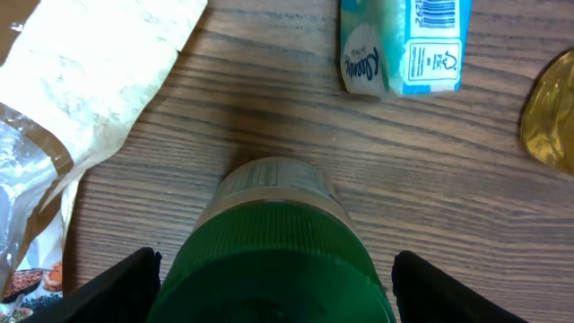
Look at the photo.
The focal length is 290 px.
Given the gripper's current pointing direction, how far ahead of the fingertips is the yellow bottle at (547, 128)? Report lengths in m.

0.054 metres

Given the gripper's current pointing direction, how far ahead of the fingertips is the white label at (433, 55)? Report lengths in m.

0.019 metres

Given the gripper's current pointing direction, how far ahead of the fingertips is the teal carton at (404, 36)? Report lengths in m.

0.019 metres

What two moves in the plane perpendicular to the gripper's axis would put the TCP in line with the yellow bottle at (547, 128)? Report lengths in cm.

Right: 11.9 centimetres, up: 3.0 centimetres

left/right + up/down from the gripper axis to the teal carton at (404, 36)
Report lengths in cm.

Right: 3.5 centimetres, up: 6.9 centimetres

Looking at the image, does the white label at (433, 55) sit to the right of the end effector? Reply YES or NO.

YES

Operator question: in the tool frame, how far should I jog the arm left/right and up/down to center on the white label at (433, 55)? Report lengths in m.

Right: 0.044 metres, up: 0.064 metres

